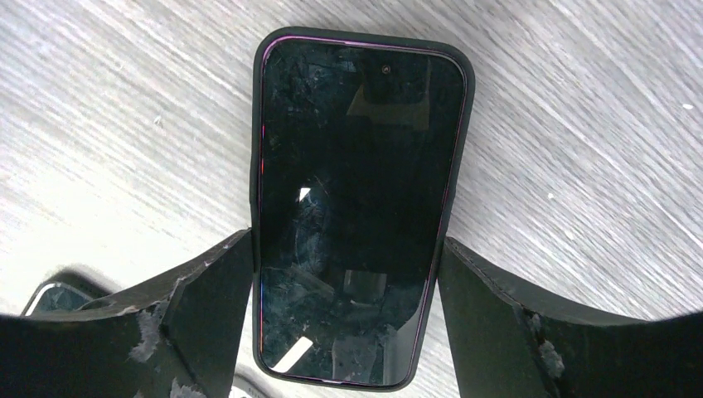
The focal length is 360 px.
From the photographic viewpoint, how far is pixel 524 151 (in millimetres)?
145

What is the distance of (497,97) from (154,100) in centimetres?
13.6

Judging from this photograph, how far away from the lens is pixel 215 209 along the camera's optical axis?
0.159m

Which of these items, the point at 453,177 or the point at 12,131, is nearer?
the point at 453,177

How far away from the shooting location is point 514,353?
75 mm

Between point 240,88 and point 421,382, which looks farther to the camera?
point 421,382

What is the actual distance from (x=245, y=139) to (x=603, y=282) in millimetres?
174

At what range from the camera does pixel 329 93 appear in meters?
0.121

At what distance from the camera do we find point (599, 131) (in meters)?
0.141

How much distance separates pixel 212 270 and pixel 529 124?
0.127 m

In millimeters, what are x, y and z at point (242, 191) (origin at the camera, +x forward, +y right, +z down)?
(156, -48, -4)

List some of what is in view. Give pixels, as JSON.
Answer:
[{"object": "black case", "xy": [366, 33]}]

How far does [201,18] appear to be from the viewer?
132mm

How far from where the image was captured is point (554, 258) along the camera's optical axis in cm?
16.2

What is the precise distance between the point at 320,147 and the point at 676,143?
0.142 metres

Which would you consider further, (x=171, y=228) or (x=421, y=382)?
(x=421, y=382)

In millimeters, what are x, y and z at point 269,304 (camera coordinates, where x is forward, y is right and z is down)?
(150, -35, 44)

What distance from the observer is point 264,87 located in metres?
0.121
